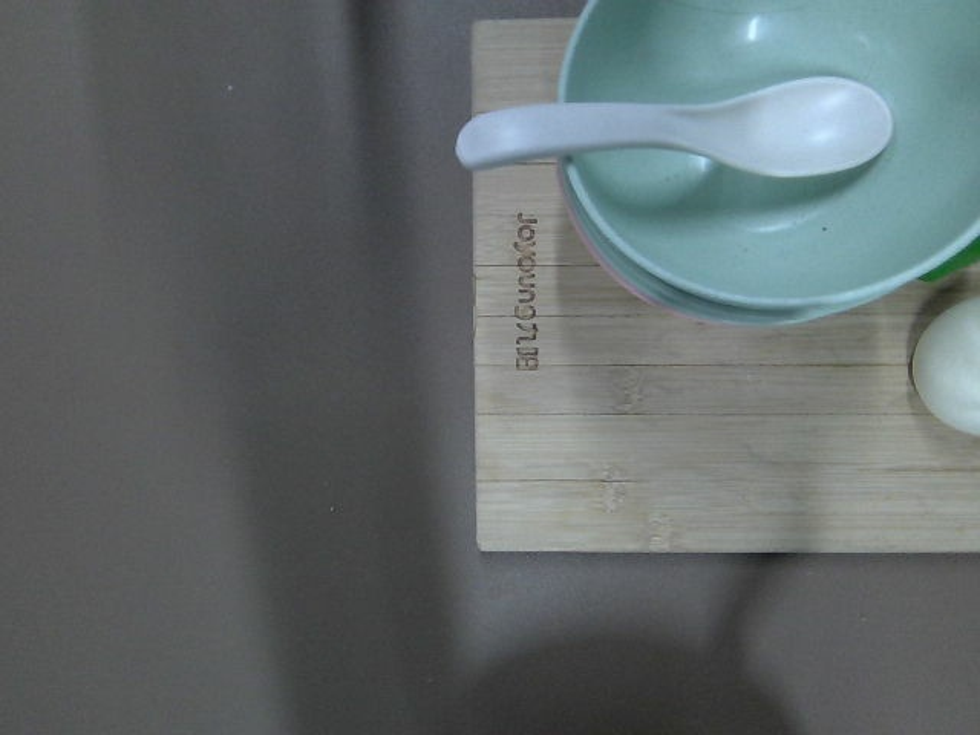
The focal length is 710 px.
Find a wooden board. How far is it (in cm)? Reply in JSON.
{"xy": [662, 432], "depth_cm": 32.6}
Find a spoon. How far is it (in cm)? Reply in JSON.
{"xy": [812, 126], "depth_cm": 24.7}
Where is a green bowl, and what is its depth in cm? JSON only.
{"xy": [737, 238], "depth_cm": 26.0}
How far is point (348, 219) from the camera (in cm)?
33.4
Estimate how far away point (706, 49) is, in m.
0.258
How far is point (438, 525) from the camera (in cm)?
34.2
